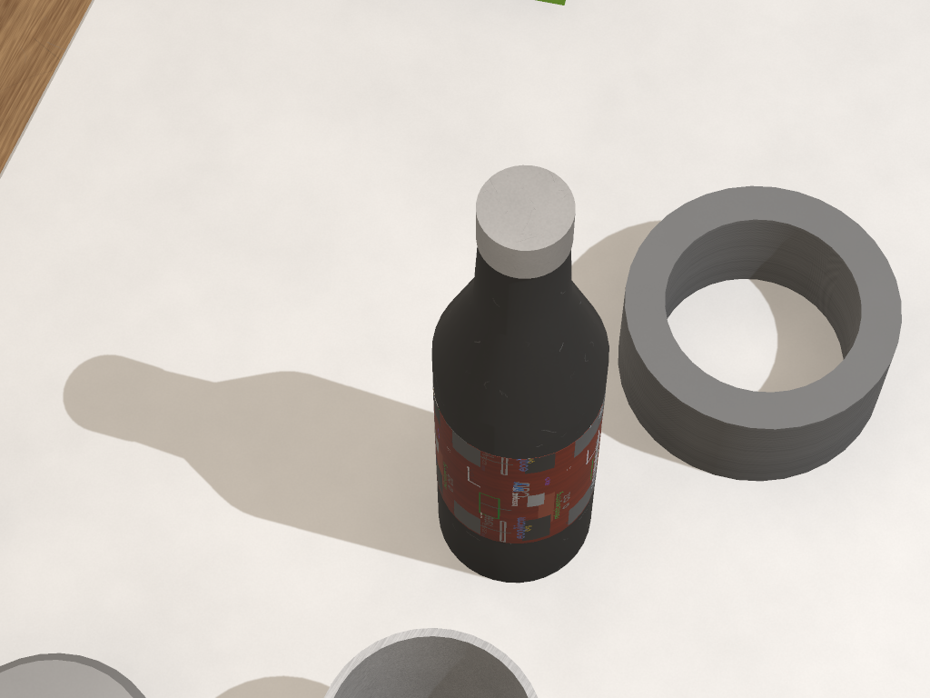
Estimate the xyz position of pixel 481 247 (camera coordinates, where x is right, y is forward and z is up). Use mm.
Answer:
(5, 674, 31)

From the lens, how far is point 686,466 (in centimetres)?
88.1

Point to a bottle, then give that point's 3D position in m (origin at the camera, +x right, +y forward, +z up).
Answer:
(519, 387), at (0.018, 0.723, -0.013)

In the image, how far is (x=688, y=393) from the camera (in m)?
0.842

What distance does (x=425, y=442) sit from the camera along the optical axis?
34.89 inches

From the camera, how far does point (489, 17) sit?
0.981 meters

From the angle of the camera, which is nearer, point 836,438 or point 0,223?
point 836,438

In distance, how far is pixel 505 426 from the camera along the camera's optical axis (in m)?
0.735

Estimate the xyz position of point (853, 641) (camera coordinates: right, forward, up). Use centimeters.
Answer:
(14.8, 84.7, -11.1)

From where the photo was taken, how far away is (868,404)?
860 mm

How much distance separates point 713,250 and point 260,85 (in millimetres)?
216

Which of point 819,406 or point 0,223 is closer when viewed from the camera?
point 819,406

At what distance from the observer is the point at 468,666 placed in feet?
2.522

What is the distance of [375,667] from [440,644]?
0.077ft

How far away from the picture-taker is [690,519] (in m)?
0.870

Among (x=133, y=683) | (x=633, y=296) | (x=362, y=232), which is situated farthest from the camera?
(x=362, y=232)

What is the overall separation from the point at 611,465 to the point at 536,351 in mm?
178

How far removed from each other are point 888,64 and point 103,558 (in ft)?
1.307
